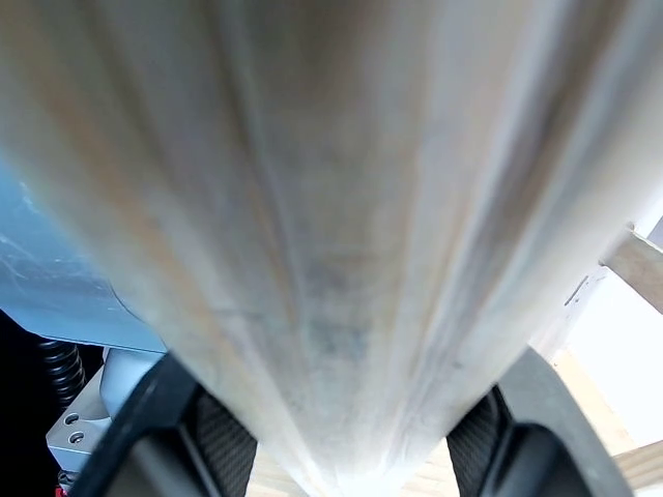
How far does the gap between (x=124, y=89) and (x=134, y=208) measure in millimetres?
17

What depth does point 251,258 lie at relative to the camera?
0.161ft

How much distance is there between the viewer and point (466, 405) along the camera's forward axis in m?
0.066

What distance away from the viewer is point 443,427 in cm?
6.9

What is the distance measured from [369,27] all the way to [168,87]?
25 mm

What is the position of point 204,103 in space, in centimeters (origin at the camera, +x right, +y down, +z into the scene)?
(-1.8, -2.1, 4.1)

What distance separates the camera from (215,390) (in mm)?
63

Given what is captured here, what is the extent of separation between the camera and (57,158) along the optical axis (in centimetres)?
4.2

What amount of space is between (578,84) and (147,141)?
2.28 inches

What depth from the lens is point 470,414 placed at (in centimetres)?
6.5

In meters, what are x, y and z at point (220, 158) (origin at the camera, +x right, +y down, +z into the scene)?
(-0.017, -0.015, 0.044)

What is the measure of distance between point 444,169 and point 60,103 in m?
0.049

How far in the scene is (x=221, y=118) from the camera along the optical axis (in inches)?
1.64

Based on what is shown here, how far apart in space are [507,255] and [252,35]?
4.8 centimetres

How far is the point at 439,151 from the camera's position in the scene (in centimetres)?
4.2

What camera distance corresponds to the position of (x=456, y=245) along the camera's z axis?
1.93 inches

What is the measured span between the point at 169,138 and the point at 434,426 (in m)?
0.073

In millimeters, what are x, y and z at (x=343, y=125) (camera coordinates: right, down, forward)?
(0, -17, 40)
